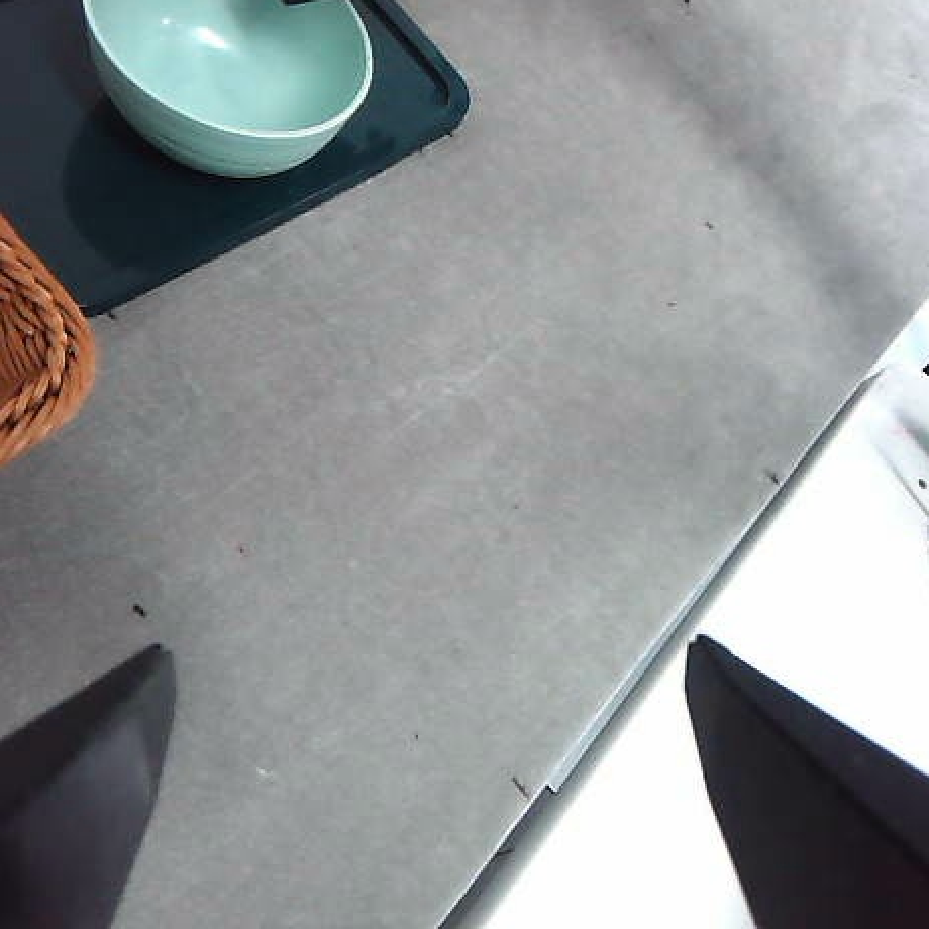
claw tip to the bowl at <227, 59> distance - 40.1cm.
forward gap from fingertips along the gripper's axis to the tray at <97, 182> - 30.5cm.
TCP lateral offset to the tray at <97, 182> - 14.5cm left.
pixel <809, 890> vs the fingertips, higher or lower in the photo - Lower.
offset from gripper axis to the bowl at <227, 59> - 10.1cm left, 9.0cm up.
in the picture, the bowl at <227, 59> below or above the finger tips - Above.
